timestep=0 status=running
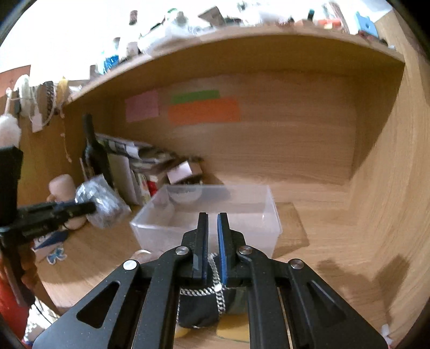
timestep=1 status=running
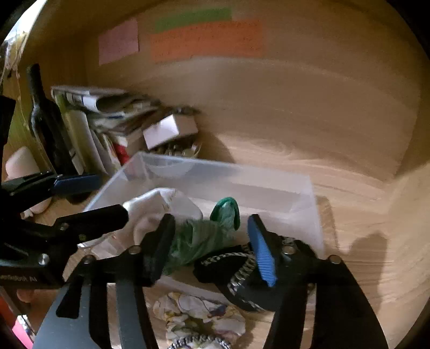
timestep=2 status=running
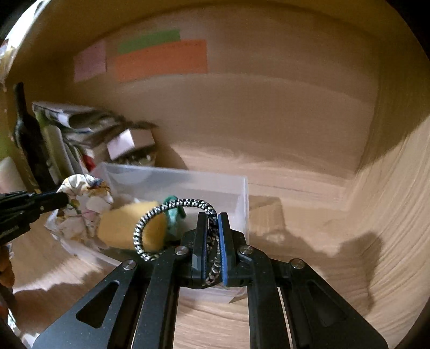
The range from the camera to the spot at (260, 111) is 25.2 cm.
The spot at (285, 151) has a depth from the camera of 27.8 cm.
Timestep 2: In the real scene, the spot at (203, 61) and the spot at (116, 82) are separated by 20.0 cm, point to point.
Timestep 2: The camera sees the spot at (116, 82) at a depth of 27.5 cm.
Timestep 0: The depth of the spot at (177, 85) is 40.4 cm.
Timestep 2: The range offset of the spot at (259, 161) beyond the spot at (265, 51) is 11.1 cm.
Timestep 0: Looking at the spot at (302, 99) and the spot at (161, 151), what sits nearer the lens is the spot at (302, 99).
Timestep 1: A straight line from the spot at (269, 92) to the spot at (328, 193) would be 21.2 cm long.
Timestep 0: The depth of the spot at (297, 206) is 39.2 cm.
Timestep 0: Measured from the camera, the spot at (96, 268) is 23.8 cm away.
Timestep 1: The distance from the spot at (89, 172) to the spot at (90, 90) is 19.0 cm.
